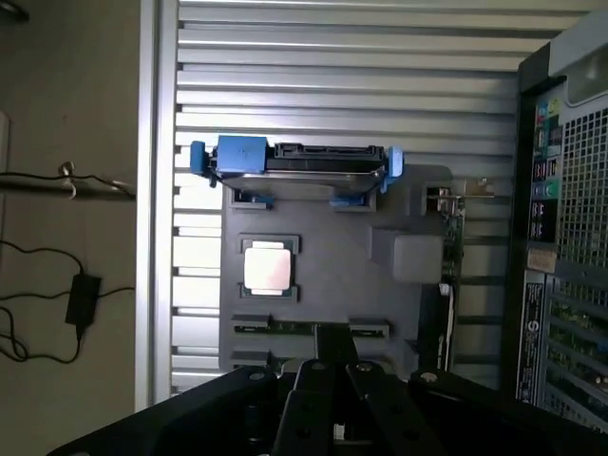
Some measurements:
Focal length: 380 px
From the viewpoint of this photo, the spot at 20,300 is 123.5 centimeters away.
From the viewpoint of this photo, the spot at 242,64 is 36.2 centimeters away.
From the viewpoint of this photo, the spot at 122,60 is 120.5 centimeters away.
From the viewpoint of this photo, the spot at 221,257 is 35.9 centimeters away.
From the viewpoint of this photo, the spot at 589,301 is 28.5 centimeters away.
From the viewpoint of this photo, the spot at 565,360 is 31.0 centimeters away.
